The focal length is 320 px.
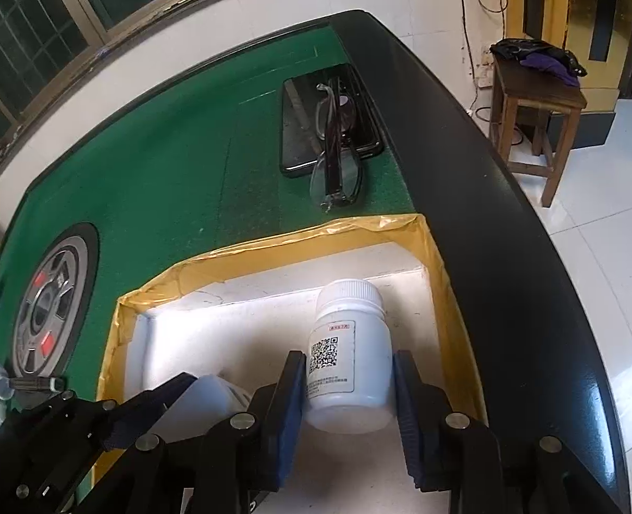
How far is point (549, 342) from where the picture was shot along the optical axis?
0.128 metres

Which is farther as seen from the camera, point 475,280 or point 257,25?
point 257,25

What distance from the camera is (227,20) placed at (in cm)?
88.2

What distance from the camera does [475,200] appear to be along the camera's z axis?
18.3 centimetres

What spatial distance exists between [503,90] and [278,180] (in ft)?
2.977

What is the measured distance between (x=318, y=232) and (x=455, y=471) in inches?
4.42

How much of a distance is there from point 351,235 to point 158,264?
6.79 inches

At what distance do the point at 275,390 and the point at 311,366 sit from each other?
0.077ft

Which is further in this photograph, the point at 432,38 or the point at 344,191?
the point at 432,38

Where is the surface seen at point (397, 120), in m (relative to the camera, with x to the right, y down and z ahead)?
(0.064, -0.112, 0.238)

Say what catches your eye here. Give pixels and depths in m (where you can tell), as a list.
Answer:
- black pen (36, 384)
- white pill bottle (351, 351): 0.114 m
- black phone (298, 132): 0.258 m

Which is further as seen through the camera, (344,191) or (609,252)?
(609,252)

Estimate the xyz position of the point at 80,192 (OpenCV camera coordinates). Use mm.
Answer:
(-363, -106, 388)

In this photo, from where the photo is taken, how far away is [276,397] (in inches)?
3.60

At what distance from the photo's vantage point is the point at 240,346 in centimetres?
17.2

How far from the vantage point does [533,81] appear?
2.208 ft

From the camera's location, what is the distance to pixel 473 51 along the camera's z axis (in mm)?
1070

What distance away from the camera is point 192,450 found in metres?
0.070
